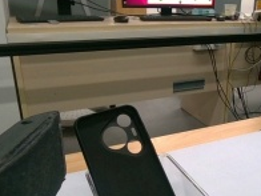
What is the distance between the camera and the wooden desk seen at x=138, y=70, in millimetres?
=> 1561 mm.
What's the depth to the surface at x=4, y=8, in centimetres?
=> 131 cm.
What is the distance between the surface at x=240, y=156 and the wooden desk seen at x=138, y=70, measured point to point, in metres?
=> 1.13 m.
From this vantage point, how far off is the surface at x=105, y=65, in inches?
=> 59 in.
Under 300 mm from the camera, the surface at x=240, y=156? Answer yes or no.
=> No.
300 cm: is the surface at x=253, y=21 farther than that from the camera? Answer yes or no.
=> No.
